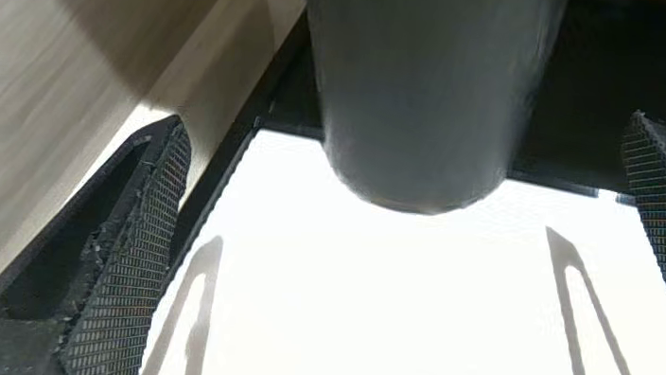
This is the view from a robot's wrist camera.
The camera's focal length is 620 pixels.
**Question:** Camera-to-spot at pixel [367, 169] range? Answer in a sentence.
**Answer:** Seen from the camera, the spot at pixel [367, 169] lies at a depth of 0.178 m.

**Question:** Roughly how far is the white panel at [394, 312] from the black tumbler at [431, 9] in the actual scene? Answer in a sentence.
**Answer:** The 3D distance between the white panel at [394, 312] and the black tumbler at [431, 9] comes to 0.078 m.

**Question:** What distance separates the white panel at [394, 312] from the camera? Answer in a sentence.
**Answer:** Looking through the camera, the white panel at [394, 312] is about 0.162 m away.

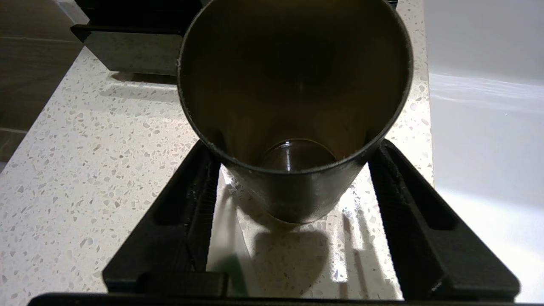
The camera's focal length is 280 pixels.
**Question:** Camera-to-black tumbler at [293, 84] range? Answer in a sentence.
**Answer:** Seen from the camera, the black tumbler at [293, 84] lies at a depth of 0.111 m.

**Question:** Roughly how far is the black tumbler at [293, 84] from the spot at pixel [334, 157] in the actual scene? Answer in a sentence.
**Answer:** The 3D distance between the black tumbler at [293, 84] and the spot at pixel [334, 157] comes to 0.044 m.

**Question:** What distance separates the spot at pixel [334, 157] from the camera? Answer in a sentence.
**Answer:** Looking through the camera, the spot at pixel [334, 157] is about 0.135 m away.

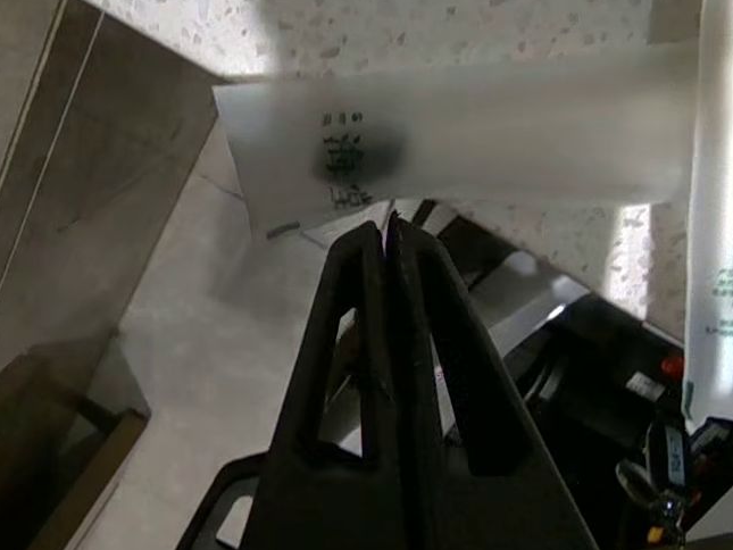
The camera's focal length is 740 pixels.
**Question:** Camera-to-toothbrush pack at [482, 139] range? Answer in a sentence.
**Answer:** Seen from the camera, the toothbrush pack at [482, 139] lies at a depth of 0.167 m.

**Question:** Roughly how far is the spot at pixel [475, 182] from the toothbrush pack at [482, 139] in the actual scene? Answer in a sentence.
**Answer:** The 3D distance between the spot at pixel [475, 182] and the toothbrush pack at [482, 139] comes to 0.010 m.

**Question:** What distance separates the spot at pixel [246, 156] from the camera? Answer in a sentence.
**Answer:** Looking through the camera, the spot at pixel [246, 156] is about 0.167 m away.

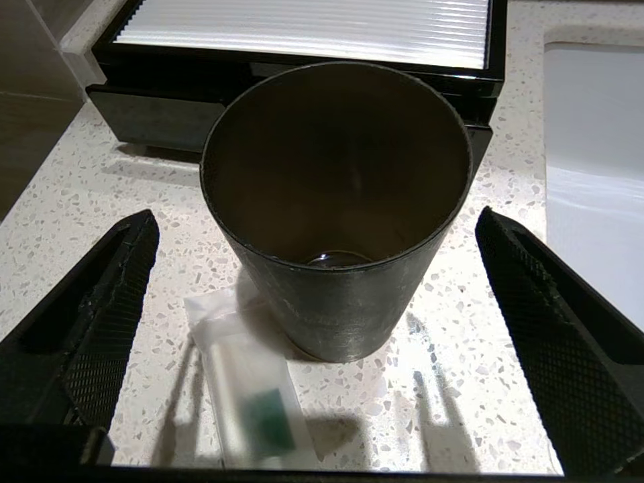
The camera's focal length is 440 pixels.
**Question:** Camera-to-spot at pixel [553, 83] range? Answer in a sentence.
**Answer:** Seen from the camera, the spot at pixel [553, 83] lies at a depth of 0.343 m.

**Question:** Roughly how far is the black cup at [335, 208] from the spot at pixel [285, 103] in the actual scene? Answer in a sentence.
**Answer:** The 3D distance between the black cup at [335, 208] and the spot at pixel [285, 103] comes to 0.058 m.

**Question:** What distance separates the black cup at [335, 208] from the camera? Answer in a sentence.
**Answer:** Looking through the camera, the black cup at [335, 208] is about 0.192 m away.

